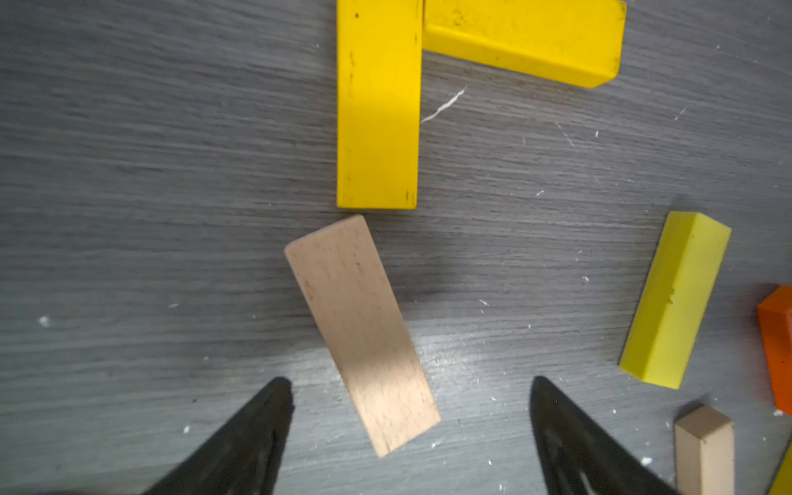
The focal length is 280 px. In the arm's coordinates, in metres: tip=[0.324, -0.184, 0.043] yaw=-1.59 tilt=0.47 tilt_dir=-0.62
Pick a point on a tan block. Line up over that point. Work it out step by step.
Tan block: pixel (359, 330)
Going straight down, the gripper lands at: (398, 384)
Error right in the picture ≈ -0.013 m
Error up in the picture ≈ 0.021 m
Picture right, in the arm's axes = (cos(yaw), sin(yaw)) = (cos(-1.59), sin(-1.59)) = (-0.019, -1.000)
Picture up, in the arm's axes = (-sin(yaw), cos(yaw)) = (1.000, -0.019)
Move = error right · picture right + error up · picture up = -0.013 · (-0.019, -1.000) + 0.021 · (1.000, -0.019) = (0.021, 0.013) m
Goal = tip + move = (0.324, -0.184) + (0.021, 0.013) = (0.345, -0.171) m
Distance to move = √(0.021² + 0.013²) = 0.025 m
Lined up before the move (within 0.02 m)? 0.025 ≥ 0.02, so no
